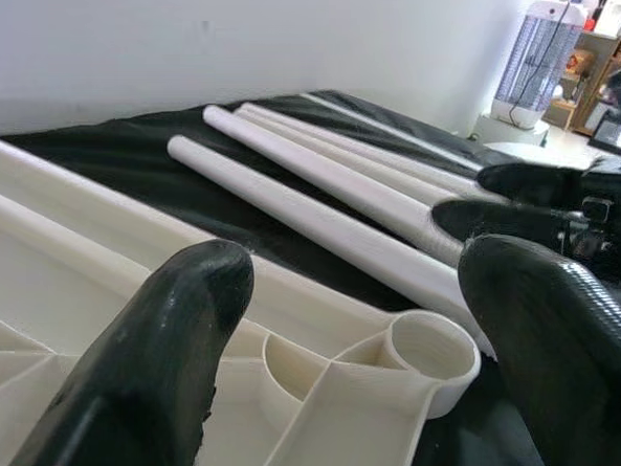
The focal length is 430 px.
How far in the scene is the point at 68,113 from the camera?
530 millimetres

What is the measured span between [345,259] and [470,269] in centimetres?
27.8

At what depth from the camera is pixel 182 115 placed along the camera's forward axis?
2.050 feet

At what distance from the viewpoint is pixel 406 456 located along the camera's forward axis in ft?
0.698

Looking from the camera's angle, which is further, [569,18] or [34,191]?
[569,18]

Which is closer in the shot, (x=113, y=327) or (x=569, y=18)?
(x=113, y=327)

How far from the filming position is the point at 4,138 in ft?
1.555

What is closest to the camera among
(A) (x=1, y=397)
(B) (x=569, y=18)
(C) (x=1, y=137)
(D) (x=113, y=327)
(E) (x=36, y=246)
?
(D) (x=113, y=327)

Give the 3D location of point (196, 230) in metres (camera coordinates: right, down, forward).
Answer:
(-0.088, -0.002, 0.330)

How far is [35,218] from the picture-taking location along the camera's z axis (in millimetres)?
328

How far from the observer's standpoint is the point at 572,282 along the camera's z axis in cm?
6.7

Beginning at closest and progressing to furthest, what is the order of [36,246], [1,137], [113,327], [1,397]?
1. [113,327]
2. [1,397]
3. [36,246]
4. [1,137]

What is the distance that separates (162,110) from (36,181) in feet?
0.968

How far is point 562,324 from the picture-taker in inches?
2.55

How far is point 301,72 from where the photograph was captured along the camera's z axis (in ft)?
2.759

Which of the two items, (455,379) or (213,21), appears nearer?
(455,379)

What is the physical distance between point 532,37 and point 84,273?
1520 millimetres

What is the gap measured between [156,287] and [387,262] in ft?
0.904

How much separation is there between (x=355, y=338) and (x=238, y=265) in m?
0.199

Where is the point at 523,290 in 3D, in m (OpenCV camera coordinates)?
(0.038, 0.010, 0.075)

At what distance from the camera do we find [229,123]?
58.5 centimetres

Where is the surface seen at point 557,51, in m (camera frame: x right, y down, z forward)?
(0.777, -0.570, 1.316)

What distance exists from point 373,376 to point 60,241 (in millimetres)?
244
